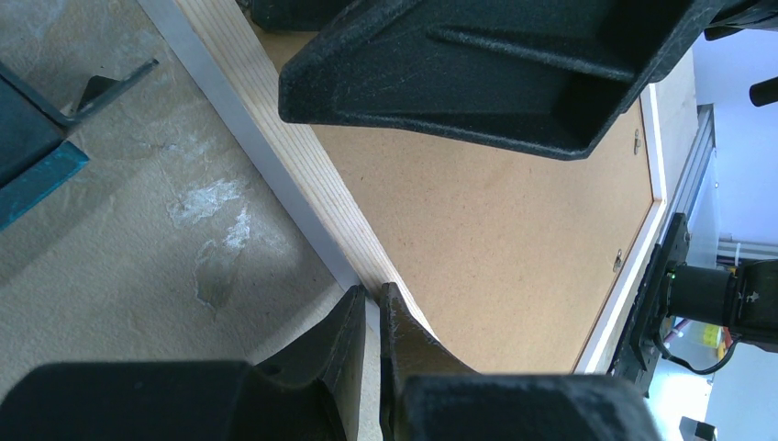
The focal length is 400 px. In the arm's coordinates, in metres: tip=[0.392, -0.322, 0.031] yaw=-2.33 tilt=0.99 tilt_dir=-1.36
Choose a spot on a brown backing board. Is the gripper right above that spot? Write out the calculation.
Brown backing board: pixel (504, 225)
Where the gripper would land: (349, 283)
Offset right in the picture ~ 0.100 m
Offset up in the picture ~ 0.020 m
Picture right, in the arm's axes = (cos(yaw), sin(yaw)) = (cos(-2.33), sin(-2.33)) = (-0.688, -0.725)
Picture up, in the arm's axes = (-sin(yaw), cos(yaw)) = (0.725, -0.688)
Move = offset right * picture right + offset up * picture up = 0.100 * (-0.688, -0.725) + 0.020 * (0.725, -0.688) = (-0.054, -0.086) m
Target = tip + move = (0.392, -0.322) + (-0.054, -0.086) = (0.338, -0.408) m
Length of the move = sqrt((-0.054)**2 + (-0.086)**2) = 0.102 m
Lined up (within 0.02 m)? 0.102 >= 0.02, so no
